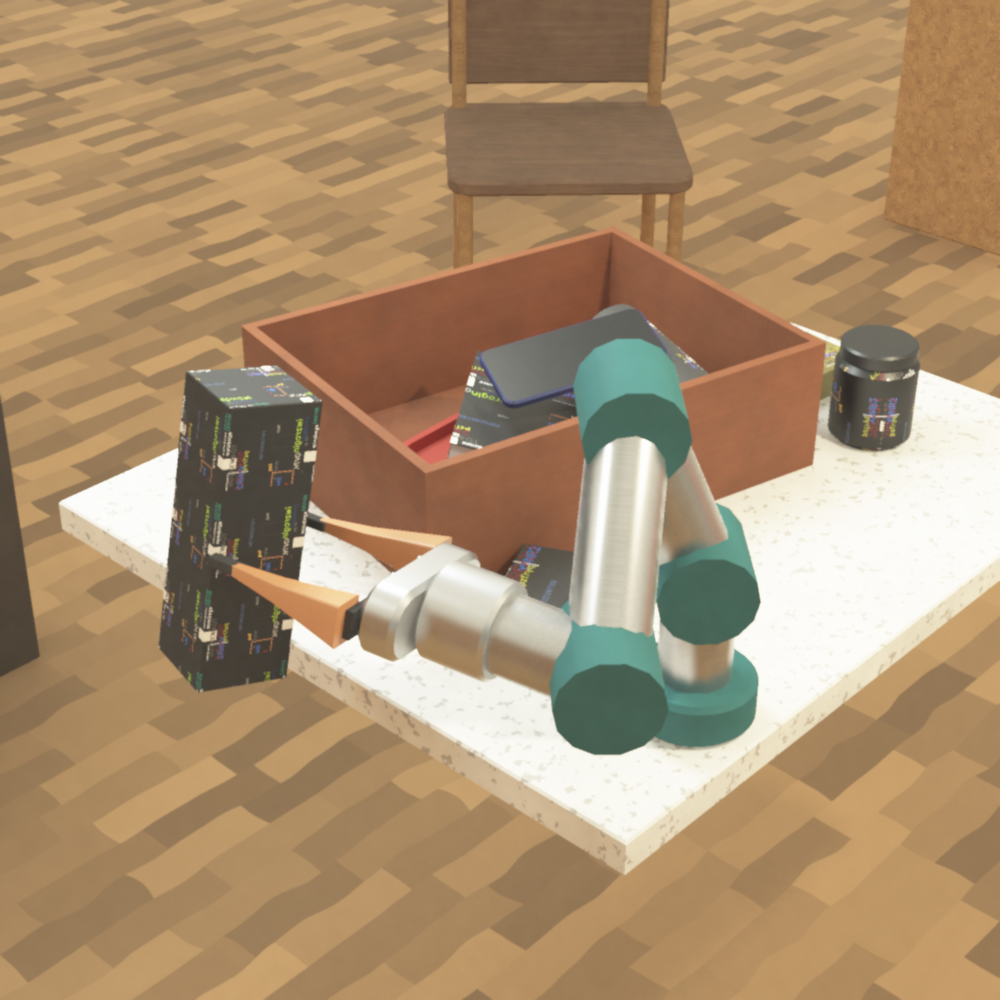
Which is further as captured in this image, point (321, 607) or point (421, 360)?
point (421, 360)

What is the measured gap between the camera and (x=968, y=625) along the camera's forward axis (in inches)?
114.32

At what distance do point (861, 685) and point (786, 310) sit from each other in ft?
8.424

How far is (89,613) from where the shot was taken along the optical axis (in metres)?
2.917

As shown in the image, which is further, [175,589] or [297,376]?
[297,376]

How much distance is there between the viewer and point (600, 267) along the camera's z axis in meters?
1.782

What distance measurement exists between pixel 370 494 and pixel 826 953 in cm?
112.4

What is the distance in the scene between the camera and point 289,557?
1.239 metres

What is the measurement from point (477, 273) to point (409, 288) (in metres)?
0.073

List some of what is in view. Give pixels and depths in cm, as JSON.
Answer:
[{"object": "jar", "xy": [874, 388], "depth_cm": 161.4}]

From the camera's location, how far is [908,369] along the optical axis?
63.70 inches

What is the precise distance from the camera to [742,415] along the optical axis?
154.9 cm

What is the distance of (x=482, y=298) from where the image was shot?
5.630 ft

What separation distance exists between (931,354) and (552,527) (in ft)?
7.880

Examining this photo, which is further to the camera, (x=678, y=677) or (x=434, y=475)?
(x=434, y=475)

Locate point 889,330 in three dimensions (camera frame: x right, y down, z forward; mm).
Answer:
(347, -151, 1649)

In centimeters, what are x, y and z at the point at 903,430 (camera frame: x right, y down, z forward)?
(35.9, -6.2, 164.5)

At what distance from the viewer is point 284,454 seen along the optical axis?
3.941ft
